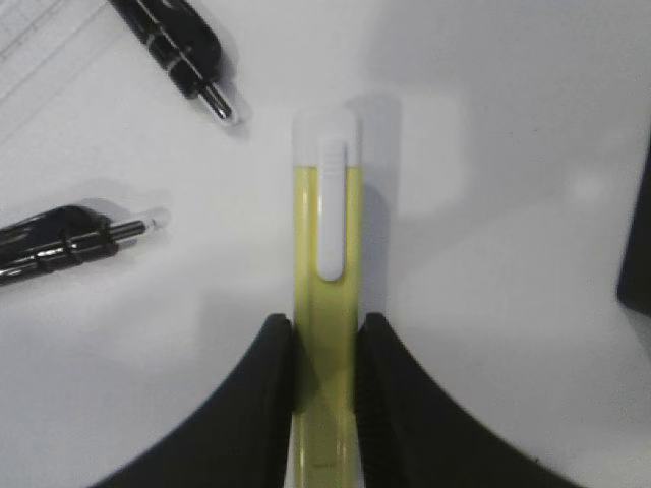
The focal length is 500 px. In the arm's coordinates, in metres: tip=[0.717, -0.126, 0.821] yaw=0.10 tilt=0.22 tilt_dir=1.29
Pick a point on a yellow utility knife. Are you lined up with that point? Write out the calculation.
Yellow utility knife: at (326, 337)
Spot straight below the gripper: (322, 329)
Offset right in the image ≈ -0.001 m
Offset up in the image ≈ 0.003 m
Image right, in the arm's axes = (cos(yaw), sin(yaw)) = (cos(0.10), sin(0.10)) = (0.995, 0.100)
Image up, in the arm's axes = (-sin(yaw), cos(yaw)) = (-0.100, 0.995)
Move = offset right * image right + offset up * image up = -0.001 * (0.995, 0.100) + 0.003 * (-0.100, 0.995) = (-0.001, 0.003) m
Goal = tip + move = (0.717, -0.126) + (-0.001, 0.003) = (0.716, -0.123) m
Length of the move = sqrt((-0.001)^2 + 0.003^2) = 0.003 m
Lined up (within 0.02 m)? 0.003 < 0.02, so yes
